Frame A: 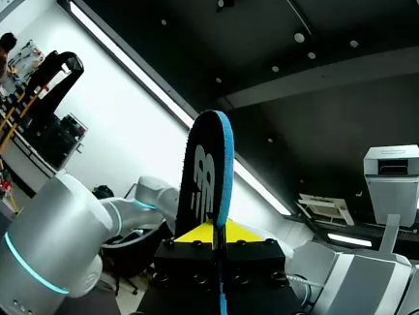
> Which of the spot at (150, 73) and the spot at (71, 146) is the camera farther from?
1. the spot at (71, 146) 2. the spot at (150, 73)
2.
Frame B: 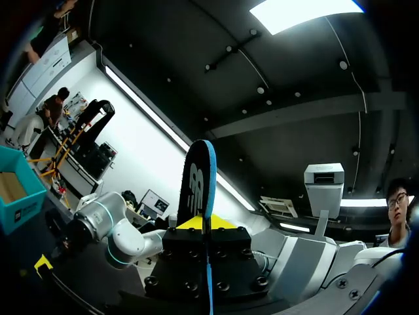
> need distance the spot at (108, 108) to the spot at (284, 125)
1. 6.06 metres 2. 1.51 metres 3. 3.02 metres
3.
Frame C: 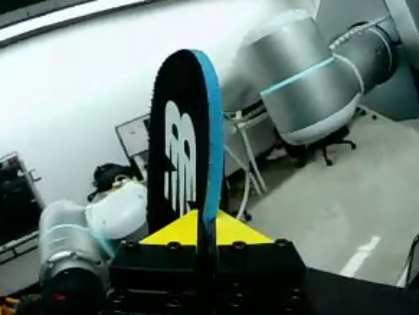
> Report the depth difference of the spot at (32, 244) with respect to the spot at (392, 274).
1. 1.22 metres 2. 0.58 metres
1.
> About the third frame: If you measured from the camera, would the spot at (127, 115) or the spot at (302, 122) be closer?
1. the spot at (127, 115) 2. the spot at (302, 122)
2.
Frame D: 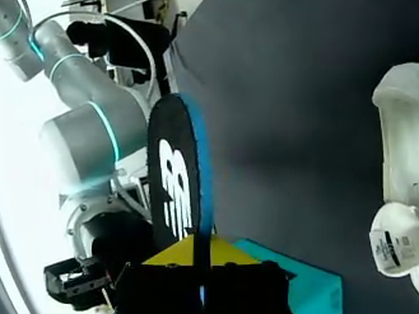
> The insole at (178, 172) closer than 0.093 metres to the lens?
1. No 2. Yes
1.
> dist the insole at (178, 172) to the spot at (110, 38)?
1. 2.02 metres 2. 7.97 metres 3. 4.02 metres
1.
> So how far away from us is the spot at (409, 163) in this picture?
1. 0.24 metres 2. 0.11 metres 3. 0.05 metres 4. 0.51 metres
1.
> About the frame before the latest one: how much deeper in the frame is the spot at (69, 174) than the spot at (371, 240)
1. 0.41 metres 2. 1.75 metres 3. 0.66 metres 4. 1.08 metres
4.
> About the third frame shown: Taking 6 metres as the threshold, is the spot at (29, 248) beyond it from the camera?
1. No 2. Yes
1.
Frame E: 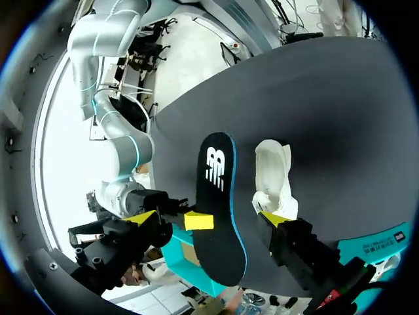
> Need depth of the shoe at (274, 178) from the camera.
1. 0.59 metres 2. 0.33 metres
2.
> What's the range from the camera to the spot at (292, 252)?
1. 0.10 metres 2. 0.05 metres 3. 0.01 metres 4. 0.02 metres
2.
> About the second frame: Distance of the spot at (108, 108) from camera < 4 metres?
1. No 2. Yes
2.
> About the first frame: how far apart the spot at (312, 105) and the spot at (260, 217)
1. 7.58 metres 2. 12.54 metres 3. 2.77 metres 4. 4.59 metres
3.
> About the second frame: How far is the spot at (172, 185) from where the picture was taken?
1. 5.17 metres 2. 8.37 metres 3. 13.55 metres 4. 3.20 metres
4.
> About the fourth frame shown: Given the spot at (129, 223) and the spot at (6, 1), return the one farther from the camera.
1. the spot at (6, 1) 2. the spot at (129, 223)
1.
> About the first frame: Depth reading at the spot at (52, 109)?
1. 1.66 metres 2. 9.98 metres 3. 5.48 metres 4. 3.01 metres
1.
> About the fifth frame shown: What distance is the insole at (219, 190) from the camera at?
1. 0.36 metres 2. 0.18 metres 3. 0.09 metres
2.
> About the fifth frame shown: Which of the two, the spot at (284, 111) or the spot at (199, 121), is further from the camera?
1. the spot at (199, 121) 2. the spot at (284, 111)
1.
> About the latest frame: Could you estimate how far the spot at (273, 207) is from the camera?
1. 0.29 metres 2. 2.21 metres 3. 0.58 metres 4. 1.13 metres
1.
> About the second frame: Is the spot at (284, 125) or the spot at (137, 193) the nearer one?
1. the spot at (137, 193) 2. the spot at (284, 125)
2.
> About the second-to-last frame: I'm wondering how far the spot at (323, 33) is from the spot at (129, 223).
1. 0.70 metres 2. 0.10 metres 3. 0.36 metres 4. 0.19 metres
3.
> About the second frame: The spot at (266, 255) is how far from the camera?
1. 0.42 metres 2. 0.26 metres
1.
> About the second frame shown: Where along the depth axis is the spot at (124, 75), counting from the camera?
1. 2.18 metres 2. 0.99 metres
1.
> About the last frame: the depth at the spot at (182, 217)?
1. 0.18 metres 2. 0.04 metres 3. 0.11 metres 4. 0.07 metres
1.
